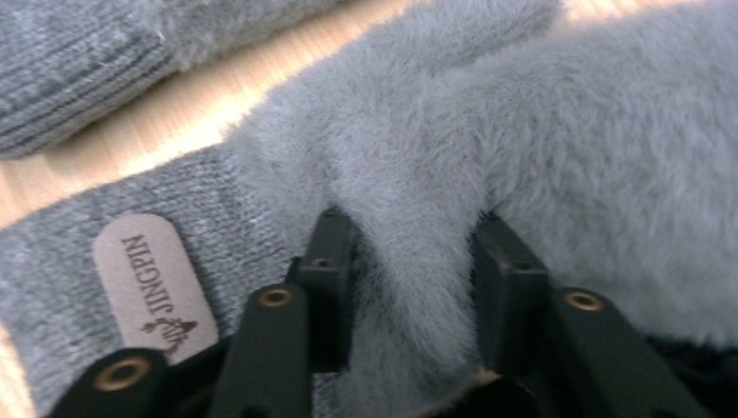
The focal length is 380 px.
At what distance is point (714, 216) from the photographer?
84mm

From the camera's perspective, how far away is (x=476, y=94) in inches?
3.60

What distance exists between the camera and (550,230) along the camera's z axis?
0.291 ft

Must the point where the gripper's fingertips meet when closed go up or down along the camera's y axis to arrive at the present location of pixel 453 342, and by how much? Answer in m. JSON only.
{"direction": "down", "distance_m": 0.022}

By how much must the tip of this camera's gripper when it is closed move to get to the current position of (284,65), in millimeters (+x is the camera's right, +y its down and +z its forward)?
(-37, -55, 16)

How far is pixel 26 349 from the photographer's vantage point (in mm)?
98

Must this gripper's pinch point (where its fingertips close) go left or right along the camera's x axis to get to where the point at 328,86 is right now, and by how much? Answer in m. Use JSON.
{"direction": "left", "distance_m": 0.019}

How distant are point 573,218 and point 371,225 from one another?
4.7cm

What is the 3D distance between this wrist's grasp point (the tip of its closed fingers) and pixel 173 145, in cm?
7.9

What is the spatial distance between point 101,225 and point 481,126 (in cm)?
11.5

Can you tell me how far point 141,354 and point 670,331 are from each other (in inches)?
4.08

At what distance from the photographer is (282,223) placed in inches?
3.56

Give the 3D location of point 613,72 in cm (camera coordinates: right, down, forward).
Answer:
(5.9, -3.3, 9.1)

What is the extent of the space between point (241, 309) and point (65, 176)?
0.280 feet

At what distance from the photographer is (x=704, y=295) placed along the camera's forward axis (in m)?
0.08

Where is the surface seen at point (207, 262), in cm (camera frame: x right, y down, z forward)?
(-3.8, 1.3, 8.9)

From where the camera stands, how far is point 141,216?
3.91 inches

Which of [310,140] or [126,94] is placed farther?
[126,94]

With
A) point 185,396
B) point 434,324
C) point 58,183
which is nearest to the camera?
point 185,396

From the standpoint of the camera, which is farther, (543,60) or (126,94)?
(126,94)

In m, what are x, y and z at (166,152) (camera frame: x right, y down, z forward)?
(-0.067, -0.019, 0.124)

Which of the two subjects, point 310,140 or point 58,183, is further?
point 58,183

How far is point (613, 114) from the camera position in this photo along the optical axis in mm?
89

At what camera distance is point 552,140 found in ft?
0.29

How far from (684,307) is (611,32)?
0.07 m

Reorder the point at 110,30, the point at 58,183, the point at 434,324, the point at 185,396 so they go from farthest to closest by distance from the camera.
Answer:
the point at 58,183
the point at 110,30
the point at 434,324
the point at 185,396

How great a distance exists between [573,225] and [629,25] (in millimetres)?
53
